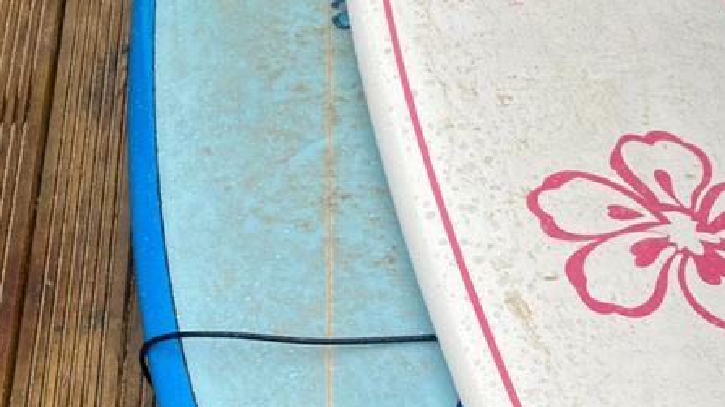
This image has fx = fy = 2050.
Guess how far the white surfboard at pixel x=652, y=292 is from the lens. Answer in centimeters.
283 centimetres.
